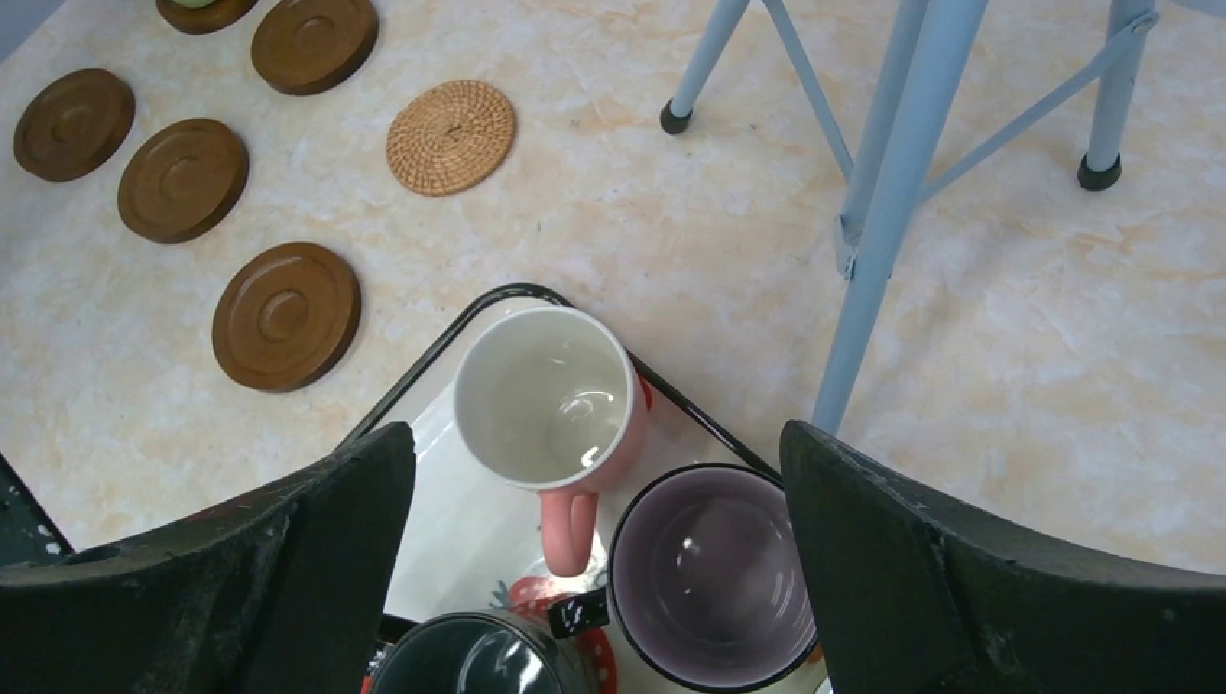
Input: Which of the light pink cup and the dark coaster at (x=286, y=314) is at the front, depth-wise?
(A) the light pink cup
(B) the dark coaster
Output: (A) the light pink cup
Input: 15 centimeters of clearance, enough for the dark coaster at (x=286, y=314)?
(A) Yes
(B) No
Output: (A) Yes
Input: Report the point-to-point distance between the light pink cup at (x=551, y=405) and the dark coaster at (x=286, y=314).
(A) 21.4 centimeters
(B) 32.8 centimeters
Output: (A) 21.4 centimeters
